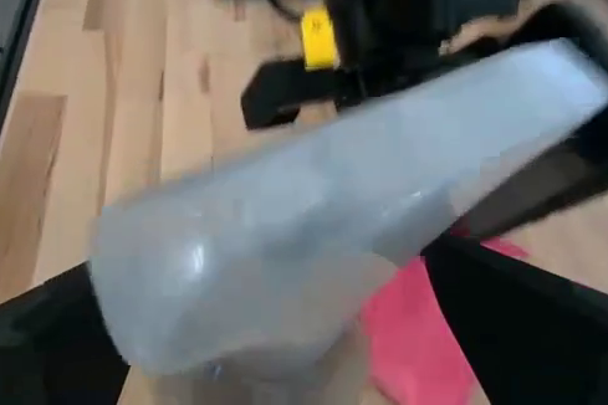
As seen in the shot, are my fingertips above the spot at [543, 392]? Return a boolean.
true
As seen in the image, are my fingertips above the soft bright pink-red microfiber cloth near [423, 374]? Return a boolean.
true
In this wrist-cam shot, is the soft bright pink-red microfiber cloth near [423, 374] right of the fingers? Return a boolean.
true
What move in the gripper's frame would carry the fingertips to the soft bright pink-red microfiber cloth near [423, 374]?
0.102 meters to the right, 0.161 meters down, 0.112 meters forward
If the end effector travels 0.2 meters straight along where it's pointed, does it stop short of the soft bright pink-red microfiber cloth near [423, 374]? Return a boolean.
false
